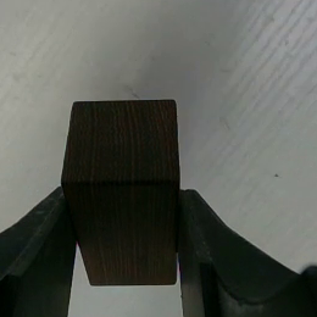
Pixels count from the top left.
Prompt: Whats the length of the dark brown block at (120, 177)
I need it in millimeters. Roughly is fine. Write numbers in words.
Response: Fifty-nine millimetres.

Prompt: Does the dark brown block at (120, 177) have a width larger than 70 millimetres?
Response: No.

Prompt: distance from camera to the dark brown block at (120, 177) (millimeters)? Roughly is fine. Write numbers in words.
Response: One hundred nineteen millimetres.

